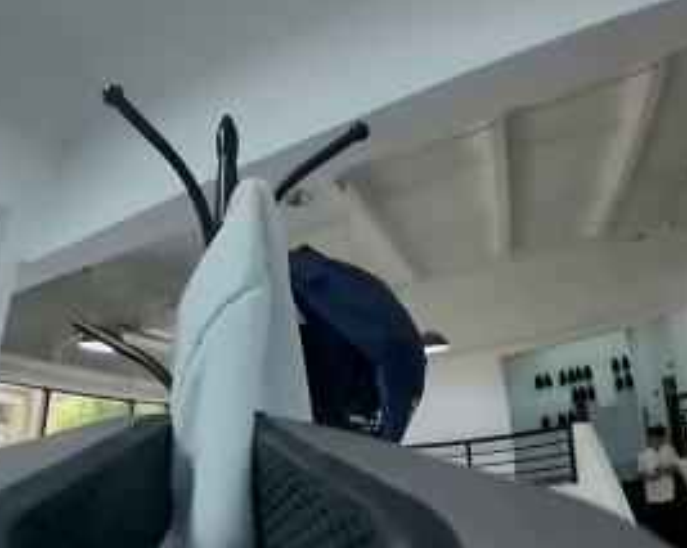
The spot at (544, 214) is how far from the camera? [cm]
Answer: 485.6
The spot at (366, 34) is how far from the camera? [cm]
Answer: 109.8
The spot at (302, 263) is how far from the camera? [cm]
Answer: 35.8
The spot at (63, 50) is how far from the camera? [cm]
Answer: 175.0
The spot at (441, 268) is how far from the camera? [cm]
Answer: 577.4
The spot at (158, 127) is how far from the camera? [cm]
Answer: 136.0
